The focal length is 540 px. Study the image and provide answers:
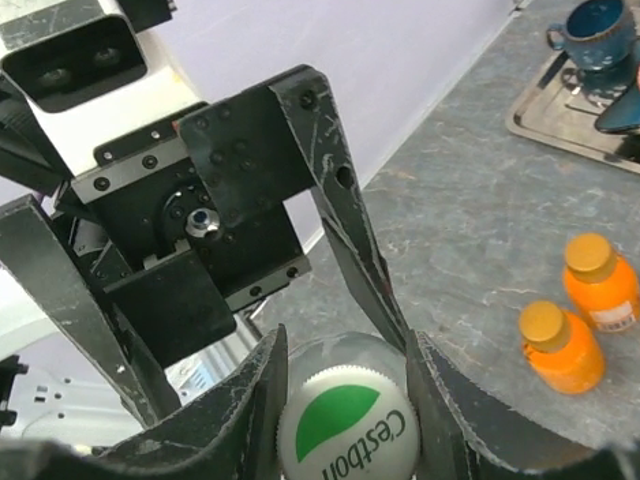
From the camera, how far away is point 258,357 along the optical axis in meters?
0.119

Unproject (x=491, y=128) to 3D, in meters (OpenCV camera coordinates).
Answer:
(0.245, -0.158, 0.752)

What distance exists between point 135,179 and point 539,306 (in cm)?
36.0

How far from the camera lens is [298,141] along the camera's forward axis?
0.211 metres

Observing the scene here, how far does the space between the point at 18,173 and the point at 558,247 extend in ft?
1.742

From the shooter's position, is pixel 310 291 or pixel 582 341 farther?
pixel 310 291

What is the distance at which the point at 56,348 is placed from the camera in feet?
2.445

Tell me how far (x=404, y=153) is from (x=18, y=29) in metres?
0.700

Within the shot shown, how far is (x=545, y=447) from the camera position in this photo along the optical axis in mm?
67

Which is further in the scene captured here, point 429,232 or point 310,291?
point 310,291

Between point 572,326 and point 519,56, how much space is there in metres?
0.502

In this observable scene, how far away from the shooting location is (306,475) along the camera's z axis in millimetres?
111

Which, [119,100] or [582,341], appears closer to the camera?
[119,100]

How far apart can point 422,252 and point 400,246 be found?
0.132ft

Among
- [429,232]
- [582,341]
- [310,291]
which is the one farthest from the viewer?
[310,291]

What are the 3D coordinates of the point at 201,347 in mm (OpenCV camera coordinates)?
(-55, 50, 250)

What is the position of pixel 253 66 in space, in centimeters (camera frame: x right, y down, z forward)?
(-9.0, -23.8, 75.1)

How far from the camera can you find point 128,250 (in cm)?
23.6

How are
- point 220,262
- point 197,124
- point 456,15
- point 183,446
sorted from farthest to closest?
1. point 456,15
2. point 220,262
3. point 197,124
4. point 183,446

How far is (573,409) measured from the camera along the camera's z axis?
49.6cm

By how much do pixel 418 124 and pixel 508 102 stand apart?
0.146 meters

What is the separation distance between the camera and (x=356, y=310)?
0.724 meters

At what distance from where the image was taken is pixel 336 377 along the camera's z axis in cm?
11.6
